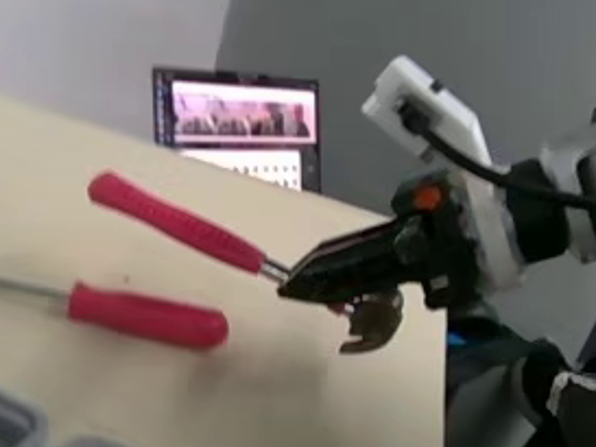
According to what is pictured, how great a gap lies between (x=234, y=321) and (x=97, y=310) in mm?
82

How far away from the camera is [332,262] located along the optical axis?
0.436m

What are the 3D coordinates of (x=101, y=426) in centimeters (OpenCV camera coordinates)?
(-8.3, 8.6, 35.0)

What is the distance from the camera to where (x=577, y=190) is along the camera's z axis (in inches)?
15.87

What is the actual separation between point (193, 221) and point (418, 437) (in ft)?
0.520

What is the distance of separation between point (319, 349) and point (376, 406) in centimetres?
5.5

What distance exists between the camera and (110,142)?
73.6cm

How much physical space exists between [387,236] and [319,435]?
0.102 meters

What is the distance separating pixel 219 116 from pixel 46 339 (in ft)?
2.216

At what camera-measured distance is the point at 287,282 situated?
448 millimetres

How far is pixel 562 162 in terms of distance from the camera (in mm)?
410

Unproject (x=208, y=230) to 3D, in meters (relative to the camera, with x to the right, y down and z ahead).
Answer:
(-0.048, 0.004, 0.452)

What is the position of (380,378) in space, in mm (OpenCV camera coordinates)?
(43, 83, 457)

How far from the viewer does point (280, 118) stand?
3.706 feet

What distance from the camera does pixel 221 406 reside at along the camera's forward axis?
0.393 metres

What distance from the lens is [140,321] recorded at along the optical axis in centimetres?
42.8

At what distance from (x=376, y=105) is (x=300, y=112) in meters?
0.761

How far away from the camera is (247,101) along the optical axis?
1092 millimetres
